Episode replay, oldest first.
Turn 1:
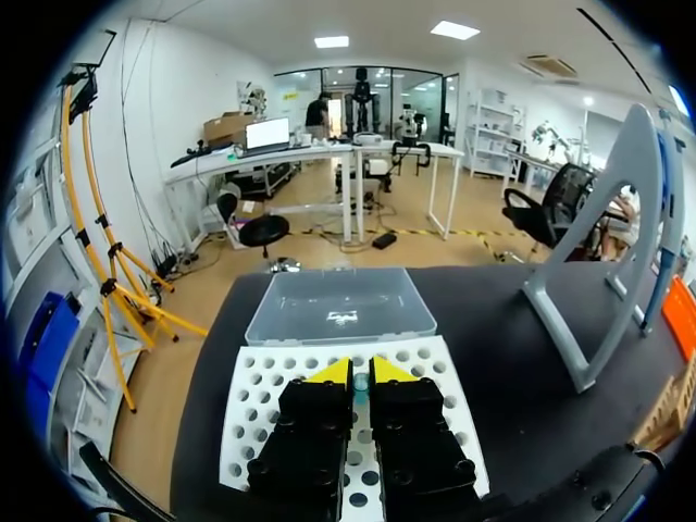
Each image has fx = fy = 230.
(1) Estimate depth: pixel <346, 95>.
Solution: roughly 2.24 metres
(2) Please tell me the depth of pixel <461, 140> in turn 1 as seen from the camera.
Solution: roughly 3.76 metres
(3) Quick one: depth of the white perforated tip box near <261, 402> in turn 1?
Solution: roughly 0.10 metres
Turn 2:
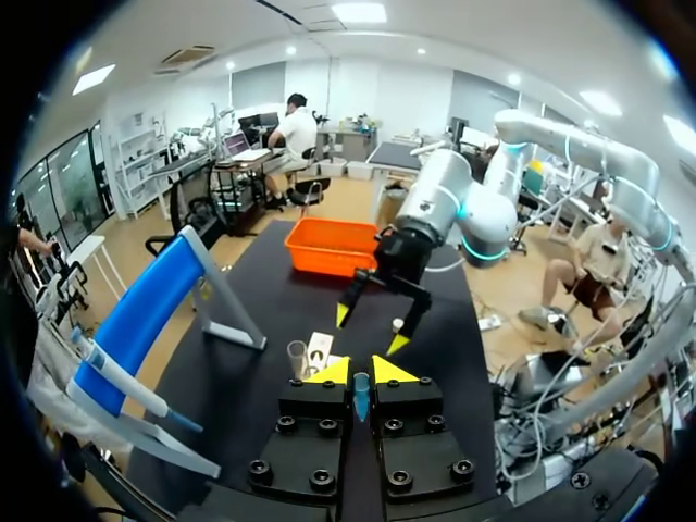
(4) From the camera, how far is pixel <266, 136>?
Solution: roughly 4.12 metres
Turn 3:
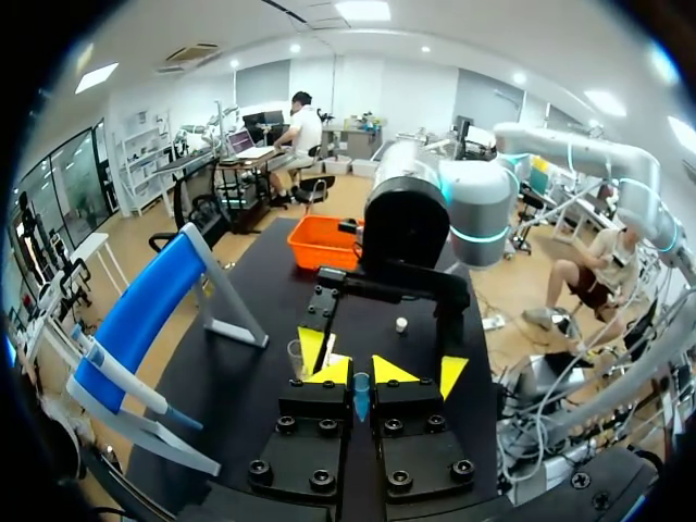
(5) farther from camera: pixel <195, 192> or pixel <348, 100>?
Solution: pixel <348, 100>
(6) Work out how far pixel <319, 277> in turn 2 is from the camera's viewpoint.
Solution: roughly 0.61 metres
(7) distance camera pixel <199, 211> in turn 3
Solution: roughly 1.17 metres
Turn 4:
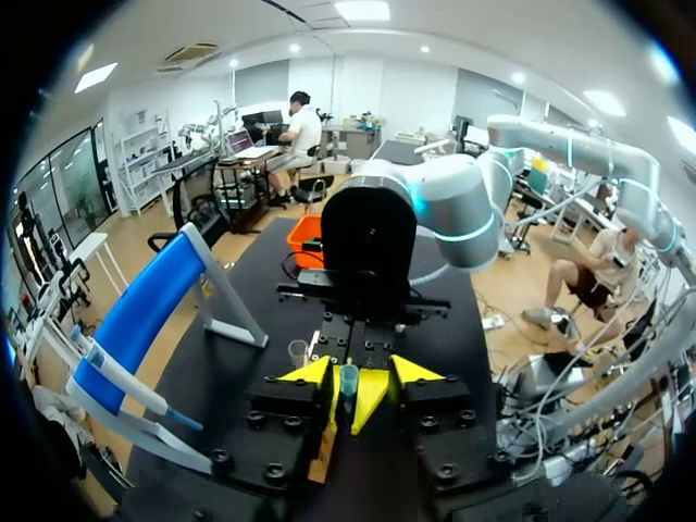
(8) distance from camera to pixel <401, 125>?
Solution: roughly 4.17 metres
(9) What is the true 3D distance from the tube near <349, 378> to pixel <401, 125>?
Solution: roughly 5.23 metres
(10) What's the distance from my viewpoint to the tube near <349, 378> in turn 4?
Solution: roughly 0.12 metres
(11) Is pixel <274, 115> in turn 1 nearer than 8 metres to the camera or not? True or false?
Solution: true
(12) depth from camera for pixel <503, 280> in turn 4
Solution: roughly 1.82 metres
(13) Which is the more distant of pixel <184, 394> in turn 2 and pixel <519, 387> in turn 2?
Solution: pixel <519, 387> in turn 2
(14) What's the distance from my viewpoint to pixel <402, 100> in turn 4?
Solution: roughly 3.81 metres
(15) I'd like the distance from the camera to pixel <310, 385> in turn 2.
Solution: roughly 0.09 metres
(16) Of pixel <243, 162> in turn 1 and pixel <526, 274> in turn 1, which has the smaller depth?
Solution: pixel <526, 274> in turn 1
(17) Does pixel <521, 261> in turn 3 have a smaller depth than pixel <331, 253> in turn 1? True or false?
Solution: false
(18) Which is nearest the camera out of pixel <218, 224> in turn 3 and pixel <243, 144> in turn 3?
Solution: pixel <218, 224> in turn 3
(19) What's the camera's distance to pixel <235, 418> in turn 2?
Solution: roughly 0.31 metres
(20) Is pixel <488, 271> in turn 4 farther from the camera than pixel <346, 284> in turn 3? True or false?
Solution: true
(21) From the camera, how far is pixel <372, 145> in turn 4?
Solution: roughly 3.58 metres
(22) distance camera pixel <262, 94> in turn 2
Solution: roughly 3.85 metres
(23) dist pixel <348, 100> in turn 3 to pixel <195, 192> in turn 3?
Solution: roughly 4.34 metres
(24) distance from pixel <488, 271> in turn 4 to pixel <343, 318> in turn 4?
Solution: roughly 2.10 metres
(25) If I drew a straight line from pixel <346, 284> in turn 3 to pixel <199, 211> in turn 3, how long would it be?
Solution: roughly 1.45 metres
